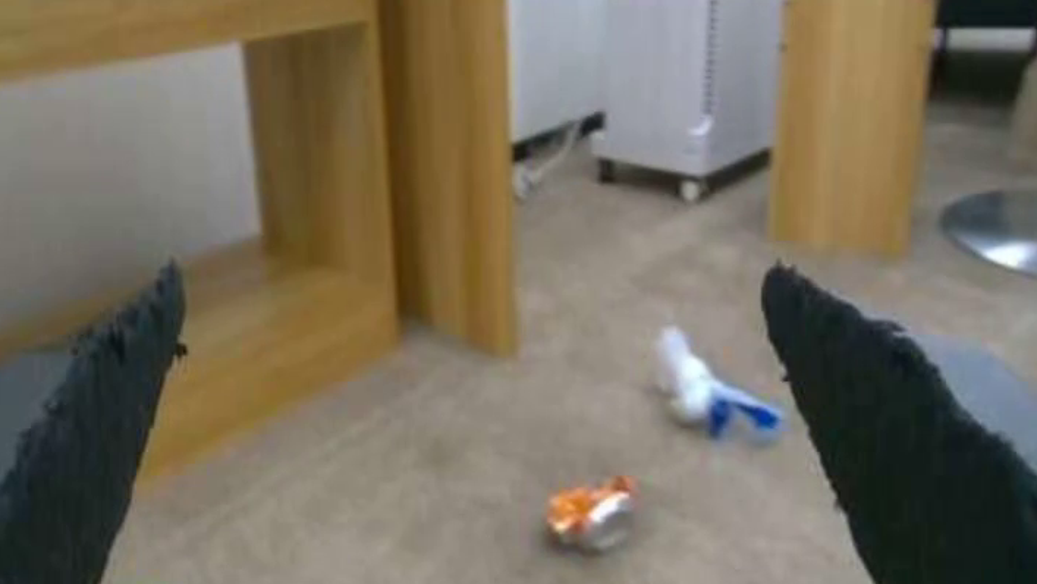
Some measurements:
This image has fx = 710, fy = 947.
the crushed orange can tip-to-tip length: 3.2 inches
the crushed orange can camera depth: 27.7 inches
